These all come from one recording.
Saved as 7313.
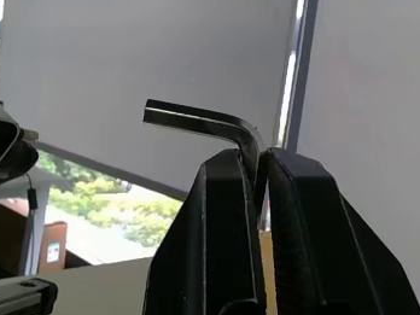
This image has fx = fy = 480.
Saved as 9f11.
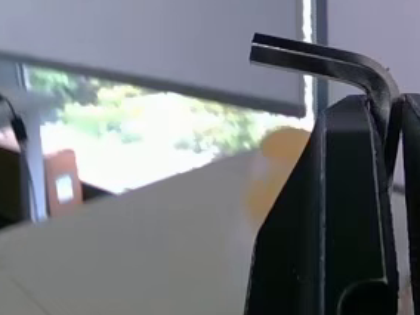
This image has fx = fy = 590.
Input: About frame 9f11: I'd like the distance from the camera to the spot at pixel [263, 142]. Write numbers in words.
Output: Twenty-three inches
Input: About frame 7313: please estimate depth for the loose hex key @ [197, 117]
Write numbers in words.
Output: Four inches
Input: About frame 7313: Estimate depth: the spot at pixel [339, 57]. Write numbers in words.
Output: Thirty-five inches
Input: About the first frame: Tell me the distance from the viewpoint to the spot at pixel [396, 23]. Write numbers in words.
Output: Thirty-two inches
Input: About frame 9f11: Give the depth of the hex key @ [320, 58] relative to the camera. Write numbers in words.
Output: Four inches
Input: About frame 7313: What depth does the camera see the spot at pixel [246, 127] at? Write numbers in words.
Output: Four inches
